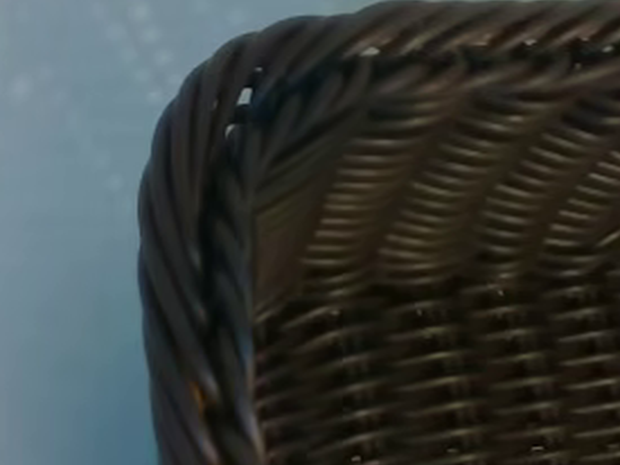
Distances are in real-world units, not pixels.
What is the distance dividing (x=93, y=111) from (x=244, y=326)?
0.296ft

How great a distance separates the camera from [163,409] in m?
0.146

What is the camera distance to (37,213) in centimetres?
22.0

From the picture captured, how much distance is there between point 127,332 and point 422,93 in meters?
0.083

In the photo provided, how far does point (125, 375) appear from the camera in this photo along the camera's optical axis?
22.2 cm

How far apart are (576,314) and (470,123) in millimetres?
63

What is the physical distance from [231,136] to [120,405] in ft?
0.282

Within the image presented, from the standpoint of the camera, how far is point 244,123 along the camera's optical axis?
0.152m

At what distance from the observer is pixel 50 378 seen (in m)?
0.218

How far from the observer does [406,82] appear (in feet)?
0.542

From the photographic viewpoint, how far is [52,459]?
0.713 ft

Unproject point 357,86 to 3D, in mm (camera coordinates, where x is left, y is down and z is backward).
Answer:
(-7, -20, -162)

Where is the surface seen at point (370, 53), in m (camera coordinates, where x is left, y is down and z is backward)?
(-0.008, -0.025, -0.161)

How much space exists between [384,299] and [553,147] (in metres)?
0.046

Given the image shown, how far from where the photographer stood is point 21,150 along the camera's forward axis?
220 millimetres

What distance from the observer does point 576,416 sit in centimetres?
22.6

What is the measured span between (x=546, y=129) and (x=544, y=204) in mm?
27

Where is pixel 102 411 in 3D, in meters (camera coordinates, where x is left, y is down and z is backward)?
(0.038, 0.033, -0.220)
